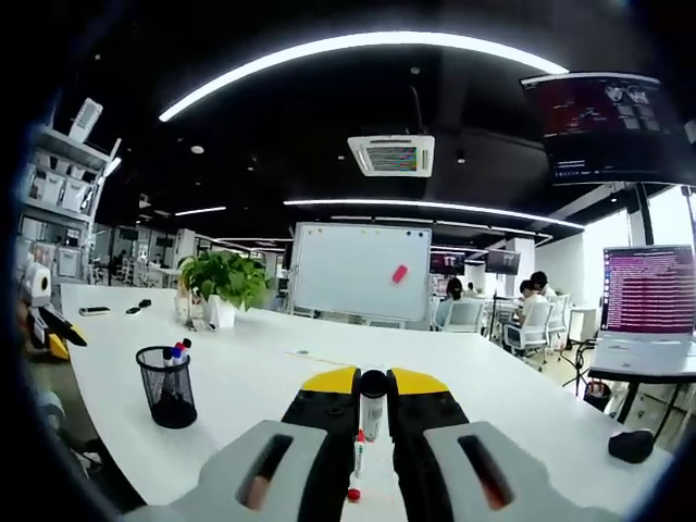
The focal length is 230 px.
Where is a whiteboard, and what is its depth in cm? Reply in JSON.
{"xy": [344, 263], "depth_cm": 151.3}
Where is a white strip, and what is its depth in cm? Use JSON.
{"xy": [300, 201], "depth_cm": 453.6}
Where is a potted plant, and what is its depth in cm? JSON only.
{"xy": [231, 283], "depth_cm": 69.6}
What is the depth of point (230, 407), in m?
0.276
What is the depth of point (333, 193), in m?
4.165
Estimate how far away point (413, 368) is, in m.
0.581
